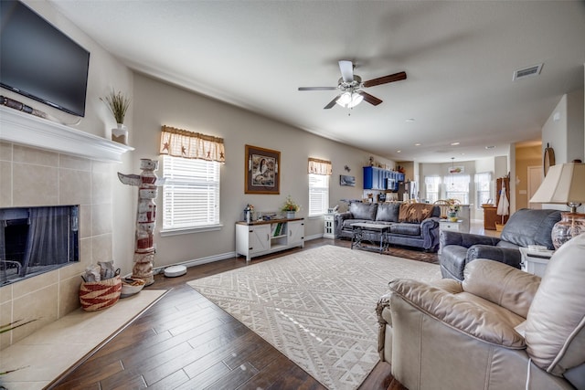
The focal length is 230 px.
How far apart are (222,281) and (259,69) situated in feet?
9.38

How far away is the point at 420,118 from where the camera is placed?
15.7ft

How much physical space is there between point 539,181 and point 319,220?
23.3ft

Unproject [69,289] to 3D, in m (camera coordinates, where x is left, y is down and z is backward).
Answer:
(2.14, 0.91, -2.18)

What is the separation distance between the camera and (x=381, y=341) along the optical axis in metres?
1.50

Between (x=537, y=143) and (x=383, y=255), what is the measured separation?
22.1 ft

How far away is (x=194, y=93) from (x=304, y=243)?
386 centimetres

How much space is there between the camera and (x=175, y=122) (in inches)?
138

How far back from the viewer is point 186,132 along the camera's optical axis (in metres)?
3.50

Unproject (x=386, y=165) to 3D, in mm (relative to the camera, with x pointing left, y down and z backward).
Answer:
(-4016, -1254, -9734)

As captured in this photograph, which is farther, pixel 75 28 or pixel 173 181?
pixel 173 181

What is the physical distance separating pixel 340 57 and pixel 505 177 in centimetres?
846

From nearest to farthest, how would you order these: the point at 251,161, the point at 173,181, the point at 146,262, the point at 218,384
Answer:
the point at 218,384 → the point at 146,262 → the point at 173,181 → the point at 251,161

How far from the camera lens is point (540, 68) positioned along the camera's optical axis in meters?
2.86

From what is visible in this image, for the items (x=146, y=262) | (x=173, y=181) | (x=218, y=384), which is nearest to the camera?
(x=218, y=384)

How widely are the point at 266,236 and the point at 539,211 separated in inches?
148

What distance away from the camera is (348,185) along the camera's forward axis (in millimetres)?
7379

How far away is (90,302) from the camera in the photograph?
87.1 inches

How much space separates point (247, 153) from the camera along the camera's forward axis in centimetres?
443

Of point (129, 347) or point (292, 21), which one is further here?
point (292, 21)

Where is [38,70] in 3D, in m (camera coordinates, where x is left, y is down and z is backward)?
(2.09, -1.02, -1.87)

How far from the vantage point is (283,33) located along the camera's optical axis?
2.32 m

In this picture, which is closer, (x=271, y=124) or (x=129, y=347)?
(x=129, y=347)
